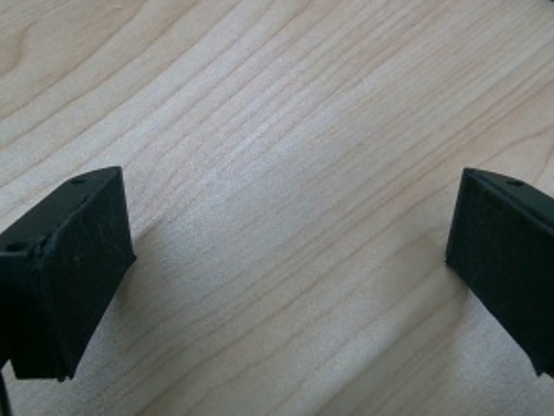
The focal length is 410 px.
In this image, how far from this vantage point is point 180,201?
0.105 m

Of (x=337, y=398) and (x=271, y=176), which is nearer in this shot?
(x=337, y=398)

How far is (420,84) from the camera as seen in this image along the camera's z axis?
124mm

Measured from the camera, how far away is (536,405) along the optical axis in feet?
0.292

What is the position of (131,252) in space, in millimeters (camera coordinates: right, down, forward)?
(-35, 11, 97)

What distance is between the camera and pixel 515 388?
90mm

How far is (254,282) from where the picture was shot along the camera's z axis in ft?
0.321

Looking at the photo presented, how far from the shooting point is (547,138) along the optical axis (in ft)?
0.386

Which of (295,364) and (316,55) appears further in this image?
(316,55)

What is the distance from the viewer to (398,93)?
0.401ft

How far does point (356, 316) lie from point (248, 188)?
0.042m

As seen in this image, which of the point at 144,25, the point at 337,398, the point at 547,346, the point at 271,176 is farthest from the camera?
the point at 144,25

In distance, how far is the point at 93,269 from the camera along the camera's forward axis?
0.072m

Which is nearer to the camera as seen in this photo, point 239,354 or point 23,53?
point 239,354

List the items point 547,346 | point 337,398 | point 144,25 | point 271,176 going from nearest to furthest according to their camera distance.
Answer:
point 547,346
point 337,398
point 271,176
point 144,25

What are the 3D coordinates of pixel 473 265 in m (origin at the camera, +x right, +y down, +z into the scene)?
(0.040, 0.012, 0.086)

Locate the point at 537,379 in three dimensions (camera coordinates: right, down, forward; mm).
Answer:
(57, 38, 91)

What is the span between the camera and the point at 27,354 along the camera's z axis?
60 mm

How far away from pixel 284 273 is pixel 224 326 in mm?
19

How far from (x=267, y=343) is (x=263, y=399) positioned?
0.038ft

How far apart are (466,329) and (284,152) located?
0.204ft

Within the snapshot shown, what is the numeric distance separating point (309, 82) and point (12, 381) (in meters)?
0.107

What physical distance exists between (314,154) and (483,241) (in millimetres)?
48
